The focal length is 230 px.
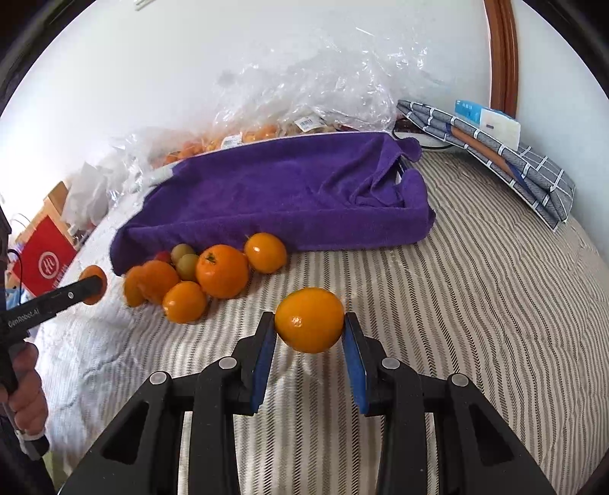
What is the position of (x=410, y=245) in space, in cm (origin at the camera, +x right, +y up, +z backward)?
(9.0, 1.1, -19.1)

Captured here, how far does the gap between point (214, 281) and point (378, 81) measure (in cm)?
36.3

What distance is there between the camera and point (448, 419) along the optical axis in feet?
0.16

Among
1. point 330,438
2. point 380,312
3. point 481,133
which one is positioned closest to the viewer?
point 330,438

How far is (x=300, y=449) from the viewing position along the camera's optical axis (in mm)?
98

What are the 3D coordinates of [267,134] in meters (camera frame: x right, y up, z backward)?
(-0.076, 0.232, -0.393)

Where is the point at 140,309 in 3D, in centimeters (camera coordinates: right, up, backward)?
(-16.5, -5.0, -18.6)

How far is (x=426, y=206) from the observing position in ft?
0.55

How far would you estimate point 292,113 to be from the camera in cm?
38.5

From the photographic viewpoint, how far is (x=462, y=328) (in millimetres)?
130

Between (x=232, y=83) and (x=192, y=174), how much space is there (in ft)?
0.84

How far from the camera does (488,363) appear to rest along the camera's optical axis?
108mm

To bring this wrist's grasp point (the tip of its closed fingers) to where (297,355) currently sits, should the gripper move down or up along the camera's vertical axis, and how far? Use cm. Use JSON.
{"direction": "down", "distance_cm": 2.5}

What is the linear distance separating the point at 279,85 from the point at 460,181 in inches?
15.16

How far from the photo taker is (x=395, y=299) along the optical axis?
15.8 centimetres

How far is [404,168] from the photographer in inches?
8.86

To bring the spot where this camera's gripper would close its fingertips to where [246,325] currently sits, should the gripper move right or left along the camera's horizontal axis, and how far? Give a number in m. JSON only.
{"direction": "left", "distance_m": 0.046}

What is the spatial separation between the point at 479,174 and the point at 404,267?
0.24 m

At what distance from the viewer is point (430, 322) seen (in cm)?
14.0

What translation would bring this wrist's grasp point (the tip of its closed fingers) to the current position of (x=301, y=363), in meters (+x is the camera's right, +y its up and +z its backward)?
(-0.005, -0.029, -0.007)

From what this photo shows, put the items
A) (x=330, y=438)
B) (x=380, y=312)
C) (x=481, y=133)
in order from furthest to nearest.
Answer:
(x=481, y=133)
(x=380, y=312)
(x=330, y=438)

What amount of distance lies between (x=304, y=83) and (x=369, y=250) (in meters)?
0.38

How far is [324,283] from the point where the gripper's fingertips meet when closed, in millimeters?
53

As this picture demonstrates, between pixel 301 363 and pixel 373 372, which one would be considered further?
pixel 301 363

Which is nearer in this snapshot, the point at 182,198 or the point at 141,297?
the point at 141,297

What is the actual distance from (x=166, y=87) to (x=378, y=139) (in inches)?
20.40

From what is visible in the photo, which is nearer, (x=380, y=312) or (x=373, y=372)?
(x=373, y=372)
